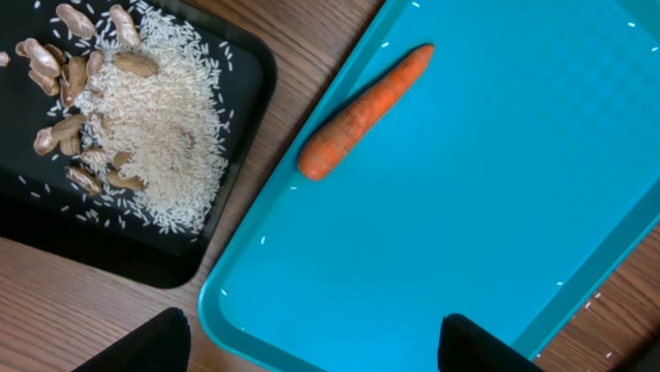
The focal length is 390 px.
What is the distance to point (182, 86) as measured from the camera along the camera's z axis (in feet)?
0.873

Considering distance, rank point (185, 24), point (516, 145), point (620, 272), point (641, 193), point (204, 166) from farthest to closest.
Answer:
point (620, 272) → point (641, 193) → point (516, 145) → point (204, 166) → point (185, 24)

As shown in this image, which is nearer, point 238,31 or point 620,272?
point 238,31

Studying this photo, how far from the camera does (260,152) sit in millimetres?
295

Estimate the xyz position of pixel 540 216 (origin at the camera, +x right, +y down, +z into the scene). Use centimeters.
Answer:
(18.4, 2.7, 34.1)

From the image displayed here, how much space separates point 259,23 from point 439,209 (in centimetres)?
20.2

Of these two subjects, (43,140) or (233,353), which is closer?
(43,140)

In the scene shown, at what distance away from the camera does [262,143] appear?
0.962ft

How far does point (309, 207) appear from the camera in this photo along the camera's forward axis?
309mm

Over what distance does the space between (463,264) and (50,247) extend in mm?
327

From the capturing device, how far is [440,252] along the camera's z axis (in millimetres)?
338

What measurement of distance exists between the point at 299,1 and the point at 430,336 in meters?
0.308

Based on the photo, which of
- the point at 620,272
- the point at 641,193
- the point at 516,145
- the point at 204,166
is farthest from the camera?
the point at 620,272

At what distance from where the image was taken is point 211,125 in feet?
0.915

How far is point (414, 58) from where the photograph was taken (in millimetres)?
277

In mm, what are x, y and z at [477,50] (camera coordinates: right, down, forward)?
(110, -101, 293)

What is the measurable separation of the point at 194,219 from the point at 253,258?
57 millimetres

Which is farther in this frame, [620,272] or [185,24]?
[620,272]

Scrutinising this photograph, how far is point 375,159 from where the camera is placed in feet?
1.002

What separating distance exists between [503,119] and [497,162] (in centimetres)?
3.5

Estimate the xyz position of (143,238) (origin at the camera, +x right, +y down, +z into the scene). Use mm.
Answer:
(-147, 41, 297)

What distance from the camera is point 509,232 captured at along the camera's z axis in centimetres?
34.1

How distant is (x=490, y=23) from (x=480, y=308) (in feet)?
0.805
